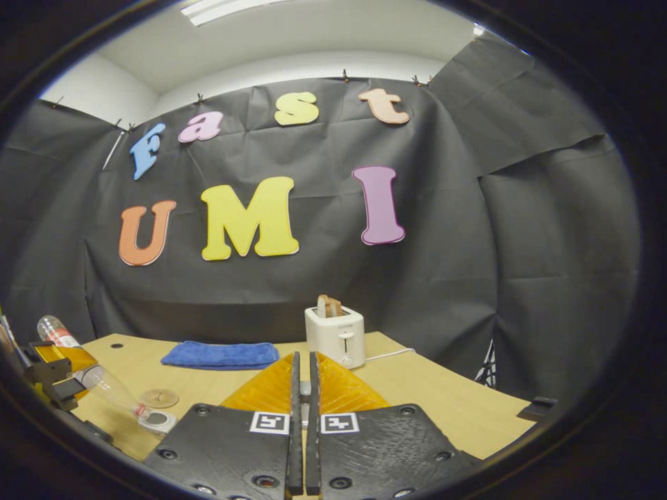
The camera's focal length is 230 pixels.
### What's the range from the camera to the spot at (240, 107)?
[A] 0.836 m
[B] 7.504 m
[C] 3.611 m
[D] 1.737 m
A

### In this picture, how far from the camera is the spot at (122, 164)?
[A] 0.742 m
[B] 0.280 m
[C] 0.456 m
A

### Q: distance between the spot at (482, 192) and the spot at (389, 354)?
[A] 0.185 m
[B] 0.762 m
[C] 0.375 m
B

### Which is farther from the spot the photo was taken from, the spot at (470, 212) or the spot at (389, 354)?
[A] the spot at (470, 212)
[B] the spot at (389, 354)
A

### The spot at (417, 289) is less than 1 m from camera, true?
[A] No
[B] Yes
B

